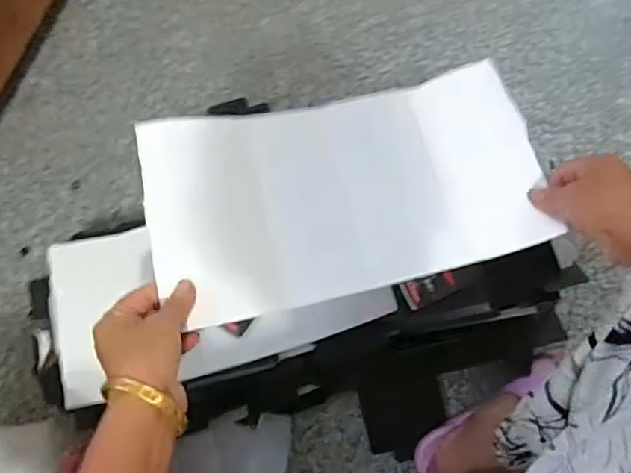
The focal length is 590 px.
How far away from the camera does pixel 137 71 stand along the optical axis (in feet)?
2.88

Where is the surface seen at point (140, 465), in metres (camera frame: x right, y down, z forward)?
(-0.107, 0.140, 0.358)

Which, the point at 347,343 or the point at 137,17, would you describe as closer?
the point at 347,343

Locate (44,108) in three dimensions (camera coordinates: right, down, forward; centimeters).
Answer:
(-39.9, -18.9, 86.3)

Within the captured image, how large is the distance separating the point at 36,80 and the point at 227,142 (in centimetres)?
53.2

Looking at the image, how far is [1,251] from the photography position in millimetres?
787

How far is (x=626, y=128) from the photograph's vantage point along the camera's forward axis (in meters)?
0.83

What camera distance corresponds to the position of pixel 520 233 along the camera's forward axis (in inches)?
20.17

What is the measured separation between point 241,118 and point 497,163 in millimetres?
231

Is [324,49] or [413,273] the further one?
[324,49]

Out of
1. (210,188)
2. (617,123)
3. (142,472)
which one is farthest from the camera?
(617,123)

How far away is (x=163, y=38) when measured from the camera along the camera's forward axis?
2.947 feet

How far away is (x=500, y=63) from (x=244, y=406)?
605 millimetres

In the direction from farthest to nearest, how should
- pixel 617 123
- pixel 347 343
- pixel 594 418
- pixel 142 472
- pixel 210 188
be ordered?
1. pixel 617 123
2. pixel 347 343
3. pixel 210 188
4. pixel 594 418
5. pixel 142 472

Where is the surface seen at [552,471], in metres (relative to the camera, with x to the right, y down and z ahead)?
(0.171, 0.170, 0.424)

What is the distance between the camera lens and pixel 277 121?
519 mm

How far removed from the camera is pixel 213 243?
0.49 meters

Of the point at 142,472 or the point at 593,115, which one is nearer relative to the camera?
the point at 142,472

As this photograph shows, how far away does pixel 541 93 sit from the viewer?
84.9 cm

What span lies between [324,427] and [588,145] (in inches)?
20.93

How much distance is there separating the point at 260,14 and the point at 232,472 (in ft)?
2.16

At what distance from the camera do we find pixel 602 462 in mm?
396

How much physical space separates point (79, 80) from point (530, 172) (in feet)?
2.20
